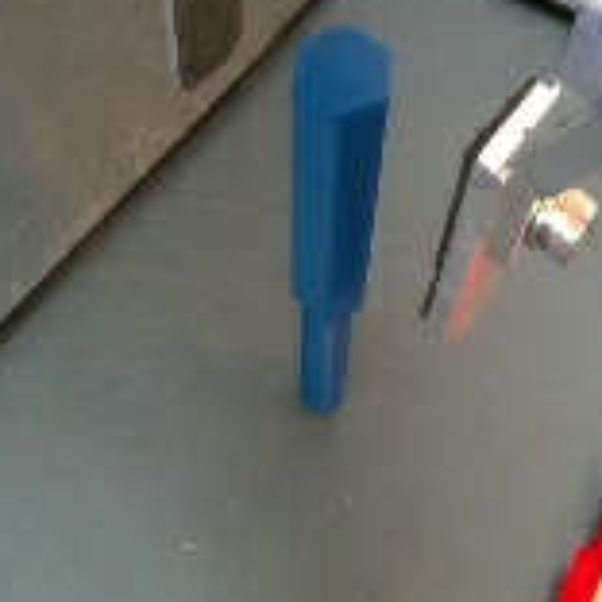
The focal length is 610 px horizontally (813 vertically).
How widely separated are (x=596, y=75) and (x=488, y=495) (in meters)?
0.121

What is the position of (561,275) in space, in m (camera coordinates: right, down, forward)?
(0.098, -0.007, 0.230)

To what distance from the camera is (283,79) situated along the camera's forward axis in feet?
0.919

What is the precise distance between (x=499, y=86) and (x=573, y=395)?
121mm

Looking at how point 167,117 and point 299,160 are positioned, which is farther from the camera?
point 167,117

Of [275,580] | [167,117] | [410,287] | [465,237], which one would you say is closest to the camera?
[465,237]

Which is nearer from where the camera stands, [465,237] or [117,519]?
[465,237]

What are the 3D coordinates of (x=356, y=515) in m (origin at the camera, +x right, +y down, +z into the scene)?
(0.017, 0.049, 0.186)

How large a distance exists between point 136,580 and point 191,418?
4.2 cm

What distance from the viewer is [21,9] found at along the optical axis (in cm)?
21.1

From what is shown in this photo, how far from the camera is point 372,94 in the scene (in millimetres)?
122

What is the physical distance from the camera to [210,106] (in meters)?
0.259

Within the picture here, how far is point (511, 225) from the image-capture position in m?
0.113

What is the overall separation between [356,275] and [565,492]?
9.2cm

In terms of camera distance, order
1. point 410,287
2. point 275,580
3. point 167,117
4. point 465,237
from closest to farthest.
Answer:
point 465,237 → point 275,580 → point 410,287 → point 167,117

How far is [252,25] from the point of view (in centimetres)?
27.4

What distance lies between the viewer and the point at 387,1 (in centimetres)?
30.9

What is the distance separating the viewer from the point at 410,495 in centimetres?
19.0

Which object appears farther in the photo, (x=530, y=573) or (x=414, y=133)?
(x=414, y=133)

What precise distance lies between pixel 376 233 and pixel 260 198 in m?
0.048

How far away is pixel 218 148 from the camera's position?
0.259 m

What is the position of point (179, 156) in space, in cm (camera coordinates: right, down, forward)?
(-5.2, -4.7, 25.6)

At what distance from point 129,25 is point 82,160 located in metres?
0.047
